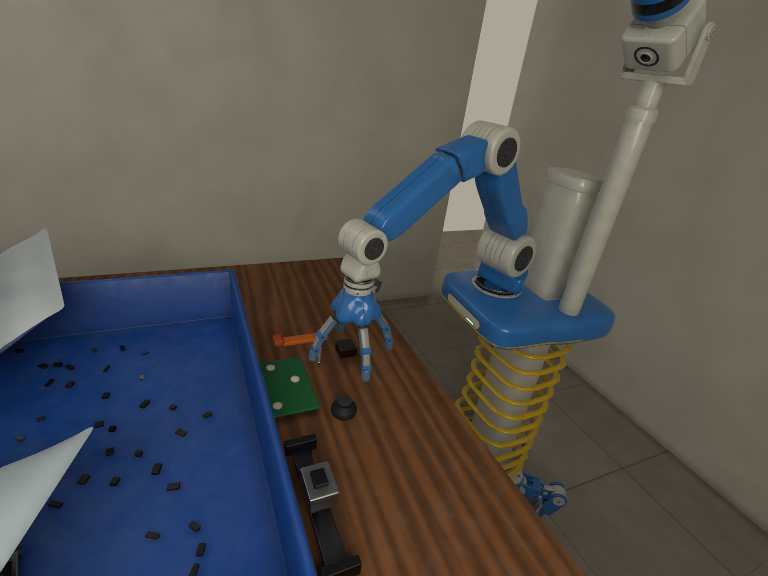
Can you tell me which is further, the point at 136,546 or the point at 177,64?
the point at 177,64

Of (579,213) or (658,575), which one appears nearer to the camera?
(579,213)

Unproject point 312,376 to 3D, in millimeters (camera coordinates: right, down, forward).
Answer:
(-189, 234, 1127)

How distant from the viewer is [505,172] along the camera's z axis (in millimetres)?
900

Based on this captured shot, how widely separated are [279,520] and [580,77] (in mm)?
2517

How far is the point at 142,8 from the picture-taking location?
1754mm

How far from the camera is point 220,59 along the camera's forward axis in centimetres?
194.5

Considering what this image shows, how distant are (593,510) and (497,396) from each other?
0.854 m

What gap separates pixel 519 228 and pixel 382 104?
160.2 cm

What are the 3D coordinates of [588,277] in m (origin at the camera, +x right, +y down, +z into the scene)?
(0.492, -0.025, 1.025)

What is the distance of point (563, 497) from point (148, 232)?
2.194 metres

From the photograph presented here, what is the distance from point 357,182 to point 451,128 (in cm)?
66.5

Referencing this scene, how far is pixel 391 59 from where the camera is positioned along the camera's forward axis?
2.244m

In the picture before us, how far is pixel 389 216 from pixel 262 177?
1.696 meters

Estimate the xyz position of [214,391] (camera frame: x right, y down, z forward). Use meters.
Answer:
(-0.405, 0.247, 1.018)

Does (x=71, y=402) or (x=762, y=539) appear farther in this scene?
(x=762, y=539)

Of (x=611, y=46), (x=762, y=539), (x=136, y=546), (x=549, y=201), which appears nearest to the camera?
(x=136, y=546)

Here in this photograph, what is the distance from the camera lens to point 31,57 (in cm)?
169.2

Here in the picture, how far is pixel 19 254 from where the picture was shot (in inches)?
40.21

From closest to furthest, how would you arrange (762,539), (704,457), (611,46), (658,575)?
(658,575), (762,539), (704,457), (611,46)

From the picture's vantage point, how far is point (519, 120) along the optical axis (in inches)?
107.80

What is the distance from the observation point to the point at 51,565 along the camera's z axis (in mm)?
657

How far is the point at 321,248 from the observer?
2613mm
